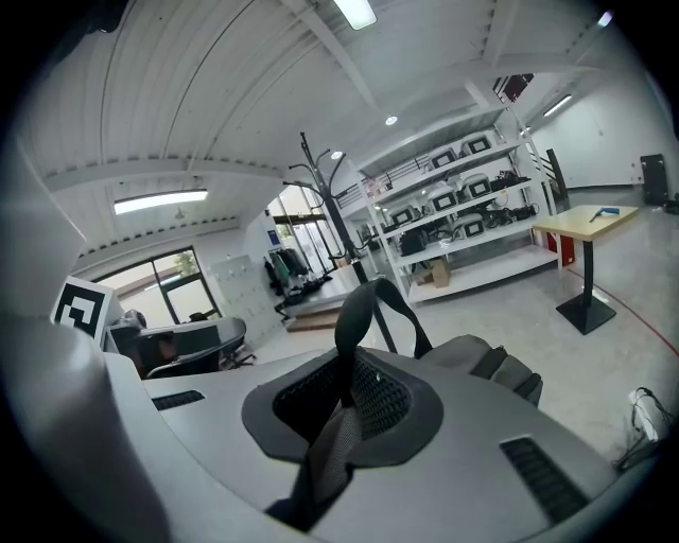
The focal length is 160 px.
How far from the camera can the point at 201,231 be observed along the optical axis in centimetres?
261.8

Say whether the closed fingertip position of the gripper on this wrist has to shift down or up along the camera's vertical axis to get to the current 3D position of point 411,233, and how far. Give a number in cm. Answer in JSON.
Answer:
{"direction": "up", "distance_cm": 50.8}

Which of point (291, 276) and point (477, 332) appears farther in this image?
point (291, 276)

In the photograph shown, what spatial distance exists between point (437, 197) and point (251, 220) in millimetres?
3786

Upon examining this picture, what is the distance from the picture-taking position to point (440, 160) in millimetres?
1336

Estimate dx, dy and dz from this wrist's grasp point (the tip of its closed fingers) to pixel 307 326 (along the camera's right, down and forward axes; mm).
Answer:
(-694, 898, 2538)

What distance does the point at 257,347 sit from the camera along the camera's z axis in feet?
8.968

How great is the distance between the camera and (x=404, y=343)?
4.801 ft

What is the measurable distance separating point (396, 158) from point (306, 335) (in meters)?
2.872

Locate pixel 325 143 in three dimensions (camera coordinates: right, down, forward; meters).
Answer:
(-0.358, -2.031, 2.142)

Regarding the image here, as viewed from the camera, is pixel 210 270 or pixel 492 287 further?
pixel 210 270

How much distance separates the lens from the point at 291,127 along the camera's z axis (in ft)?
5.364

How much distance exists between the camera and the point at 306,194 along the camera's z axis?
6802 millimetres

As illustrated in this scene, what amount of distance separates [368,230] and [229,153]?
22.743 ft

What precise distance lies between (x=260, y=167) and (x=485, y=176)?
3.064 metres

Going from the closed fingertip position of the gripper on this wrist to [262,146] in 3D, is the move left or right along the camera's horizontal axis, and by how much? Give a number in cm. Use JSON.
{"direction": "left", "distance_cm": 117.5}

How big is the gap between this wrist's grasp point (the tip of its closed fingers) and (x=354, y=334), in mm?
16

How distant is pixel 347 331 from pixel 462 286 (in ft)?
6.208

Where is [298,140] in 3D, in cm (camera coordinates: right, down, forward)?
(-73.4, -196.0, 195.2)

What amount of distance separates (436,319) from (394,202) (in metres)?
1.684

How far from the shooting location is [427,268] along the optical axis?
213.3 centimetres

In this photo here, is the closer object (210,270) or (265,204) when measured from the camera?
(210,270)

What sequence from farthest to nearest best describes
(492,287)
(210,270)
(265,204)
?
(265,204) > (210,270) > (492,287)

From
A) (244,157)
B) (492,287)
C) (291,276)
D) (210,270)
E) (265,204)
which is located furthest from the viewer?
(291,276)

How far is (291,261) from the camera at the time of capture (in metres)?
4.098

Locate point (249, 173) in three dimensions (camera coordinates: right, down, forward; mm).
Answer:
(-1460, -1464, 1957)

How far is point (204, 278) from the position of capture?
2.741 meters
